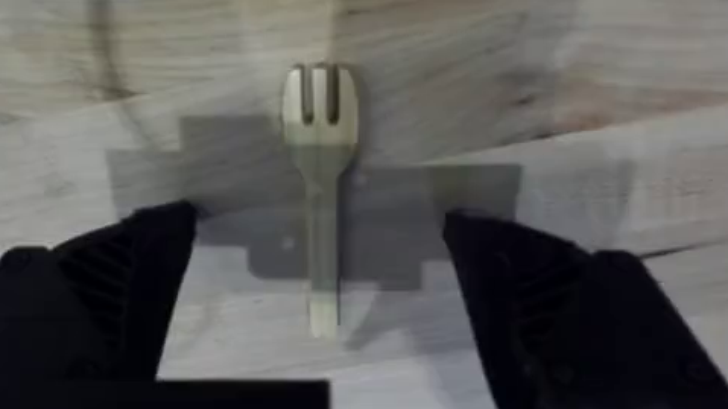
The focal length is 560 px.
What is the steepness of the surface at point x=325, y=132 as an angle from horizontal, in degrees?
7
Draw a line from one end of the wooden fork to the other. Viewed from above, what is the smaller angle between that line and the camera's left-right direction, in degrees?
88
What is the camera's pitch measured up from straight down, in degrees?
30
